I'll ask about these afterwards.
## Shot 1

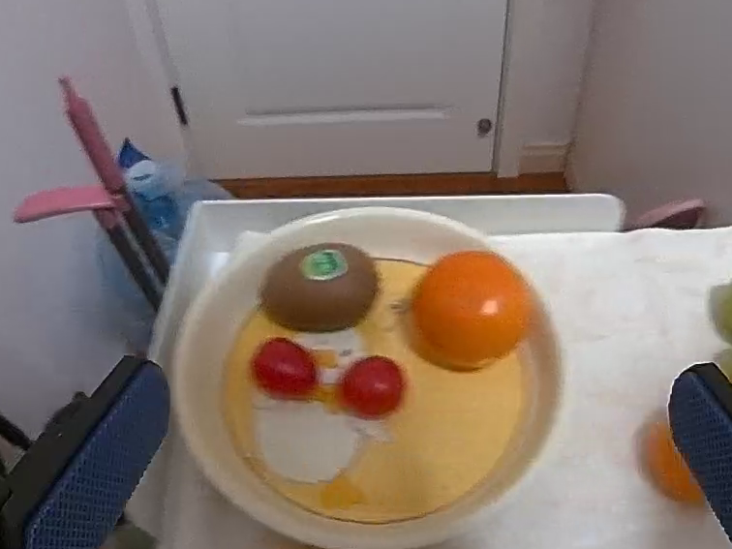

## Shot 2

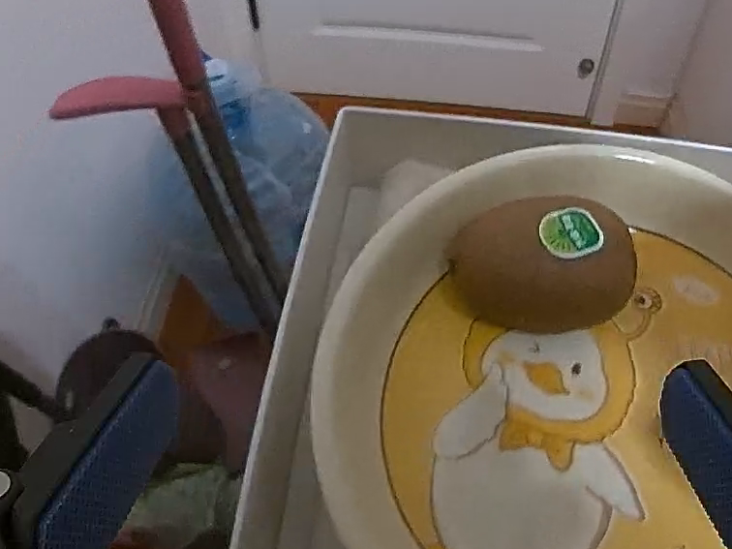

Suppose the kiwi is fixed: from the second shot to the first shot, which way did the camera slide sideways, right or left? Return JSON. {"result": "right"}
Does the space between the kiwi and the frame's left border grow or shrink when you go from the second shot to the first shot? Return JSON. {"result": "shrink"}
